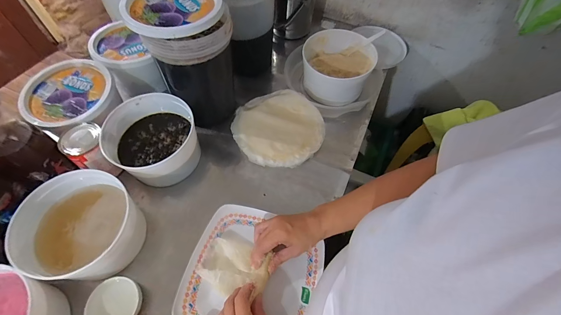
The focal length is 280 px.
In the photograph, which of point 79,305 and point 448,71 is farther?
point 448,71

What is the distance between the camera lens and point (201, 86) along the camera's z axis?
0.610 metres

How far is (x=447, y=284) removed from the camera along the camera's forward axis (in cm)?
20.4

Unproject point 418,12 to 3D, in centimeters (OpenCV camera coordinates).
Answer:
(41.2, -43.3, 82.6)

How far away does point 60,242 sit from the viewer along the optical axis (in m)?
0.450

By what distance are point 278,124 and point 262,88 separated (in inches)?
6.75

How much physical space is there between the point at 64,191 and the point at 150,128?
0.618ft

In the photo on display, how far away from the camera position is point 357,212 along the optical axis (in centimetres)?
44.1

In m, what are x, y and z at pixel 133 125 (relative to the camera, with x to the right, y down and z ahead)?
(-0.310, -0.067, 0.583)

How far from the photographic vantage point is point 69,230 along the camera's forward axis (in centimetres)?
46.2

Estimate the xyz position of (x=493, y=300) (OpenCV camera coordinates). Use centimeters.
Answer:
(14.2, 9.5, 18.3)

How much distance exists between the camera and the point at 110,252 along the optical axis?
16.77 inches

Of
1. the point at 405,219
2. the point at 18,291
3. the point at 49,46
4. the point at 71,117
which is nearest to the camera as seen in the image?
the point at 405,219

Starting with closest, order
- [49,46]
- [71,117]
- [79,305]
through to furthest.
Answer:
[79,305] → [71,117] → [49,46]

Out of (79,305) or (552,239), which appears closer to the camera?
(552,239)

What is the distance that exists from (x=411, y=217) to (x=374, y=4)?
832 mm

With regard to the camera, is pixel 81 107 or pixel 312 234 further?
pixel 81 107

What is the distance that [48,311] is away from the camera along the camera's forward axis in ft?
1.317

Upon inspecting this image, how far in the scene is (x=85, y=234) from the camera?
1.491 feet

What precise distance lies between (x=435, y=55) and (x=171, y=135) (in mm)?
857

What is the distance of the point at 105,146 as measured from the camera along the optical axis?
20.28 inches

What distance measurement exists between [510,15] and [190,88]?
0.842m

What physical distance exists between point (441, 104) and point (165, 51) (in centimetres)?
90.5
